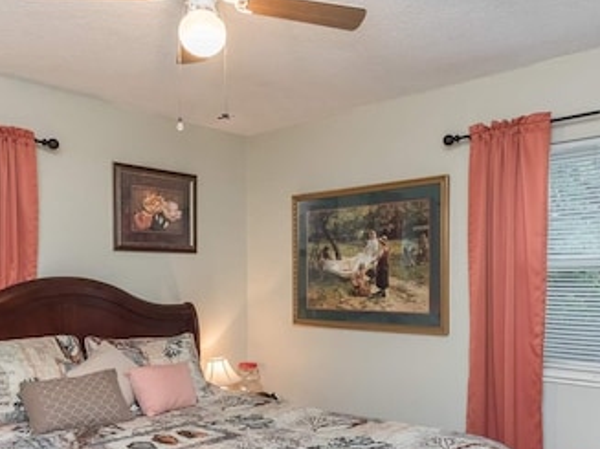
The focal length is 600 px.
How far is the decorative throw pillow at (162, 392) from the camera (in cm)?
306.2
